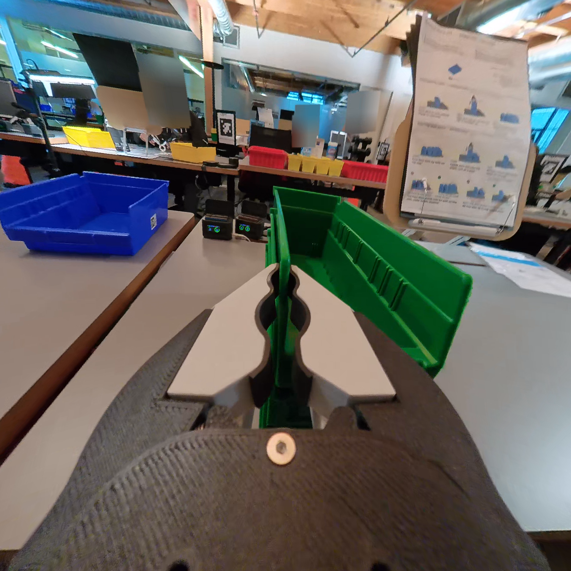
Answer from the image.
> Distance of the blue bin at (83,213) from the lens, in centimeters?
Depth: 61.6 centimeters.
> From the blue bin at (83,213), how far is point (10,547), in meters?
Approximately 0.670 meters.
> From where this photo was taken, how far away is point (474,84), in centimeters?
Roughly 53.6 centimeters.
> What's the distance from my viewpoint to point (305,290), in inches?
Estimated at 4.2 inches.
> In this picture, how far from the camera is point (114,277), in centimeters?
Maybe 42.5 centimeters.
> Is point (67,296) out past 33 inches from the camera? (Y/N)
N
